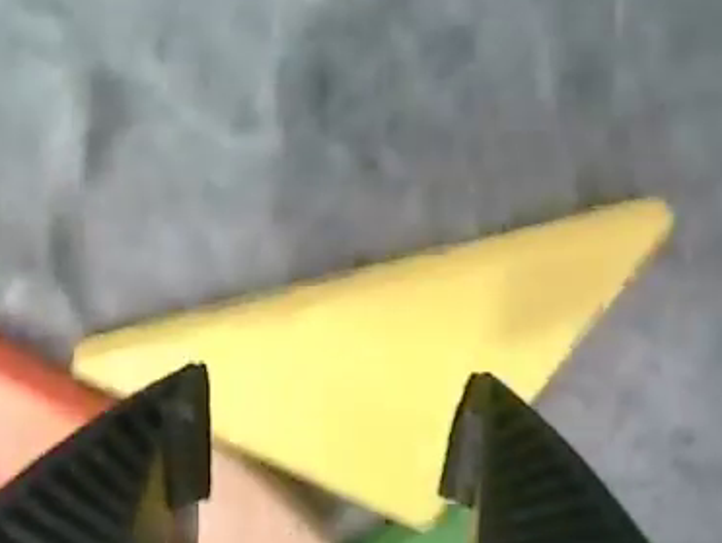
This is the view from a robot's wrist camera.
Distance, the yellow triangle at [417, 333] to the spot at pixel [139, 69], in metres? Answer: About 0.061 metres
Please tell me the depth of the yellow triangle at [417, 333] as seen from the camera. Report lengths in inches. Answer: About 5.7 inches
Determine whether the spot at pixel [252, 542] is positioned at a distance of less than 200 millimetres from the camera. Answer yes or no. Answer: Yes
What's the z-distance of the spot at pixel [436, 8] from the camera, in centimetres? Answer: About 12.9 centimetres
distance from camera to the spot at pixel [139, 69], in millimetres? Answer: About 129 millimetres
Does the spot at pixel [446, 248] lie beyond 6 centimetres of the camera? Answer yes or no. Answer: Yes
